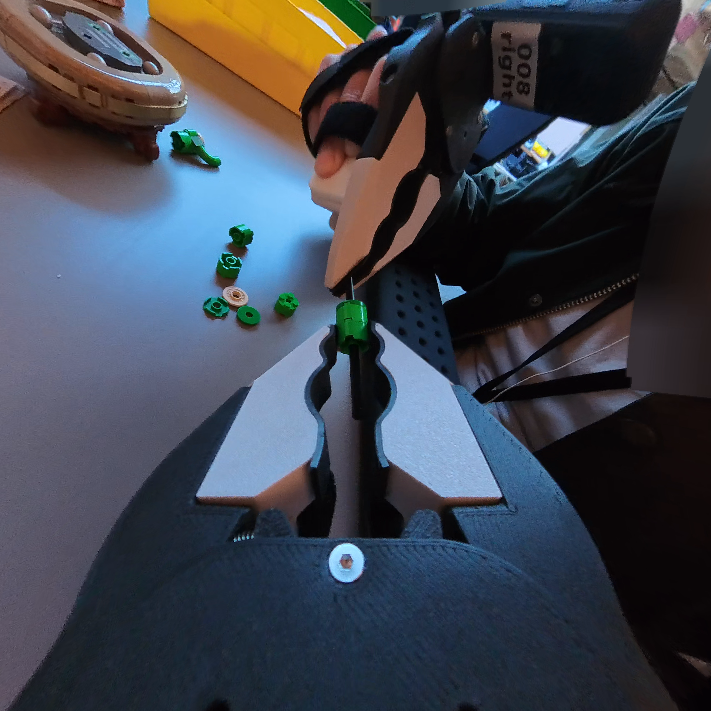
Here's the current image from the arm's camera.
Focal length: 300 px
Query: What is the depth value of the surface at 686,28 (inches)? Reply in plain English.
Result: The camera is 151.0 in from the surface at 686,28.
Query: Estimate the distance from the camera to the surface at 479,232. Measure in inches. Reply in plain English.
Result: Approximately 14.7 in.
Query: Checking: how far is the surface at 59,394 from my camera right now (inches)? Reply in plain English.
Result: Somewhere near 5.3 in.
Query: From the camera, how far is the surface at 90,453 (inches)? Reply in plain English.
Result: The camera is 5.1 in from the surface at 90,453.
